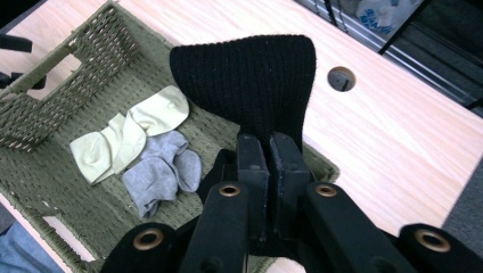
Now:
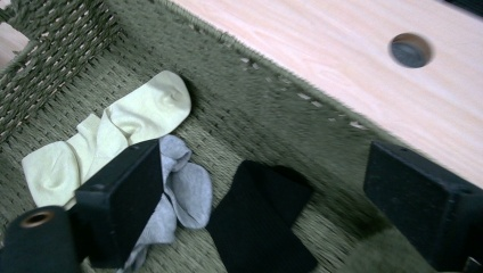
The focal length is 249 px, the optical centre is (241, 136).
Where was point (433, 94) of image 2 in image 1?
[352, 110]
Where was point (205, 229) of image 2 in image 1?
[196, 192]
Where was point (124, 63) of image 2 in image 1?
[141, 77]
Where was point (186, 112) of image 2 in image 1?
[185, 115]
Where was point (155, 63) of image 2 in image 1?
[163, 78]
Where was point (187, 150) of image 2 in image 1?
[185, 141]
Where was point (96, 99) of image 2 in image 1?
[120, 102]
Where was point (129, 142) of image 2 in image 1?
[146, 134]
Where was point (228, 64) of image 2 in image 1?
hidden
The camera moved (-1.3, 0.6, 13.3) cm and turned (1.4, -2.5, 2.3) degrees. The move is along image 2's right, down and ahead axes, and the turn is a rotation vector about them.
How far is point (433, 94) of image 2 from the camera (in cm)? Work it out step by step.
Match in image 1: (352, 110)
Lens distortion: small
Without the rotation = (352, 110) rotated by (-1.4, 2.5, -2.3) degrees = (364, 111)
Shift in x = 364 - 433 = -69 px
Pixels from centre = 364 - 241 = 123 px
Depth = (focal length * move right - pixels from centre * move ahead) / shift = (249 * (-1.3) - 123 * 13.3) / (-69) = (-323.7 - 1635.9) / (-69) = -1959.6 / (-69) = 28.4 cm
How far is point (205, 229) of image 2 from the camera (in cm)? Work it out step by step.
Match in image 1: (196, 192)
Lens distortion: small
Without the rotation = (196, 192) rotated by (-1.4, 2.5, -2.3) degrees = (209, 200)
Shift in y = 200 - 229 = -29 px
Pixels from centre = 200 - 136 = 64 px
Depth = (focal length * move down - pixels from centre * move ahead) / shift = (249 * 0.6 - 64 * 13.3) / (-29) = (149.4 - 851.2) / (-29) = -701.8 / (-29) = 24.2 cm
